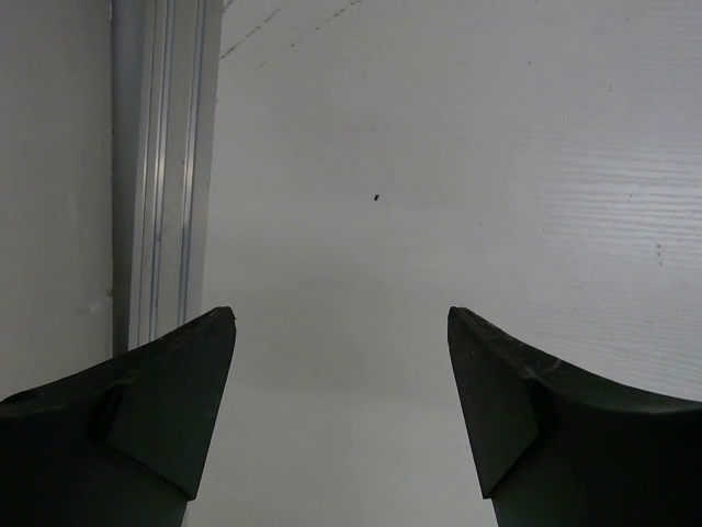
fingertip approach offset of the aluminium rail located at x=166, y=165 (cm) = 21.5
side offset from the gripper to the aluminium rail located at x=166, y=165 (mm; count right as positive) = -152
